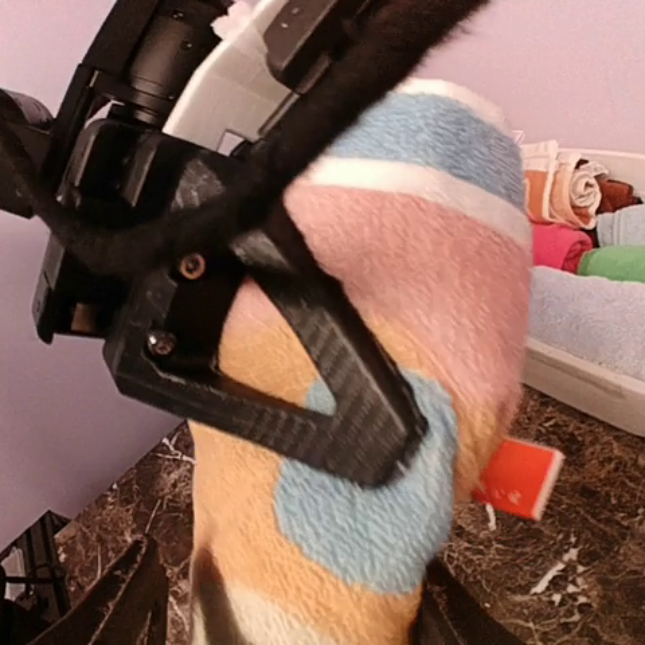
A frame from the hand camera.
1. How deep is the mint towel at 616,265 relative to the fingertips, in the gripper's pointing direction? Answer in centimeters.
Close to 21.5 centimeters.
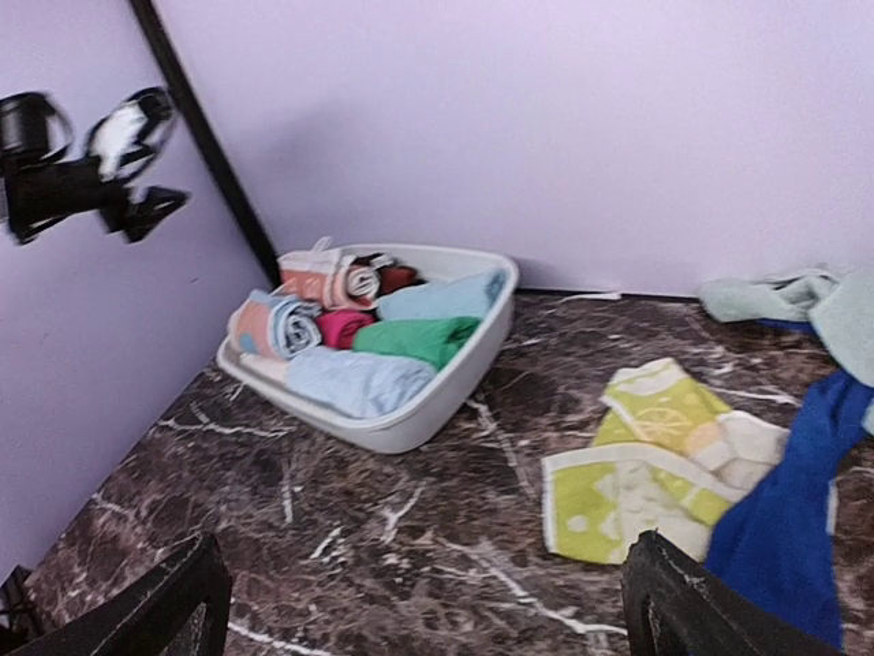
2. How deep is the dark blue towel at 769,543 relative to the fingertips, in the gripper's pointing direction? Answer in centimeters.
Close to 8.9 centimeters.
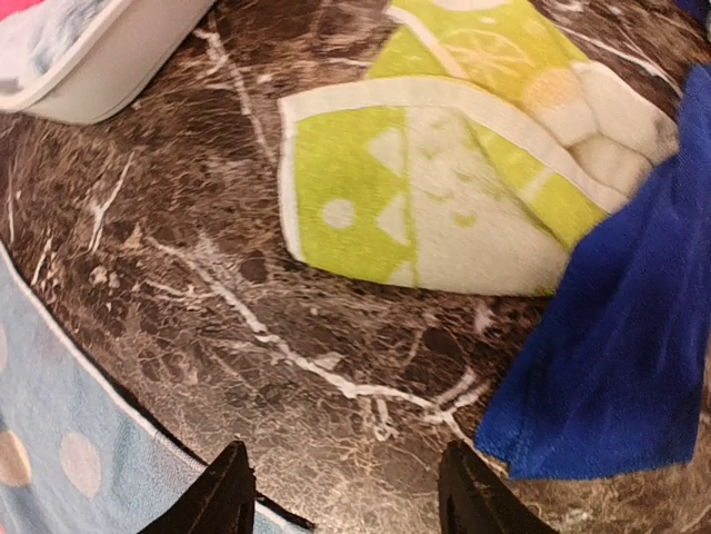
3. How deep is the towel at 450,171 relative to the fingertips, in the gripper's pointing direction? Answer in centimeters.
Close to 10.7 centimeters.
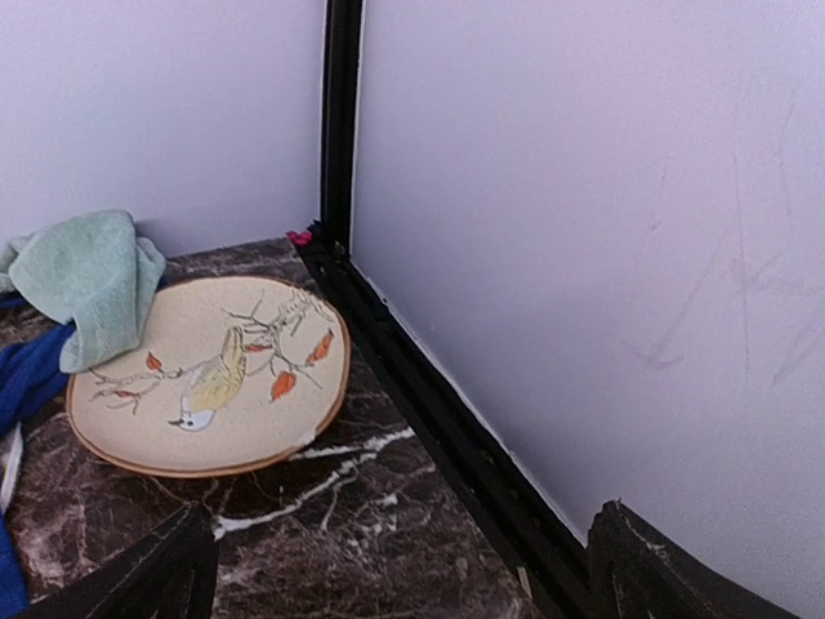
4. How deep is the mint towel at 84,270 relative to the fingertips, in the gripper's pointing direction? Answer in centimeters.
Close to 22.8 centimeters.
